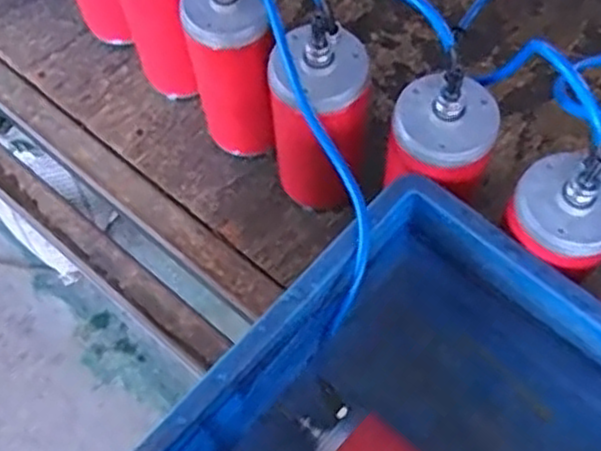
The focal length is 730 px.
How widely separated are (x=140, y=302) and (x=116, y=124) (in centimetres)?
19.2

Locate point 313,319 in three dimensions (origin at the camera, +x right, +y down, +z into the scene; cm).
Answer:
(0.9, 6.8, 52.4)

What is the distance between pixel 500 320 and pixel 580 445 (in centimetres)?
11.0

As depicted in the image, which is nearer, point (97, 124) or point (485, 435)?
point (485, 435)

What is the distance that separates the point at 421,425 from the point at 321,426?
0.279ft

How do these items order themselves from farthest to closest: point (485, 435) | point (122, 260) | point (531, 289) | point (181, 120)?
point (181, 120)
point (122, 260)
point (485, 435)
point (531, 289)

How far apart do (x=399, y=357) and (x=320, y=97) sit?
210 mm

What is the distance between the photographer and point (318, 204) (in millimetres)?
672

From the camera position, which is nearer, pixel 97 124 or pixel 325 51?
pixel 325 51

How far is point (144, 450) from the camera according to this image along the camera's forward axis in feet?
1.472

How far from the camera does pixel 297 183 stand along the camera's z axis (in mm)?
655

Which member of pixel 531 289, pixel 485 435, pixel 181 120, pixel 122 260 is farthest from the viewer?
pixel 181 120

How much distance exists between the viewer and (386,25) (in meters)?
0.765

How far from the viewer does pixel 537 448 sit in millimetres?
551

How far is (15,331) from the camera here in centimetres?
146.1

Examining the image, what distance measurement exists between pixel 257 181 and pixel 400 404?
25.5cm

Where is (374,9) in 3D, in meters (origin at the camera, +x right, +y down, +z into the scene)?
(0.078, -0.227, 0.777)

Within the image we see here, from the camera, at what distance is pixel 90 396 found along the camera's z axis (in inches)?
55.59

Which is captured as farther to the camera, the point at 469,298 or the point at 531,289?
the point at 469,298

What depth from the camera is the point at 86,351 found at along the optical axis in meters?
1.440

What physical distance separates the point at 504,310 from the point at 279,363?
18.3 cm

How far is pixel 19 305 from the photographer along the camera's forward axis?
1.494m

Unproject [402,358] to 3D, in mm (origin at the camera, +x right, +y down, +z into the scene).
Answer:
(80, 105, 571)
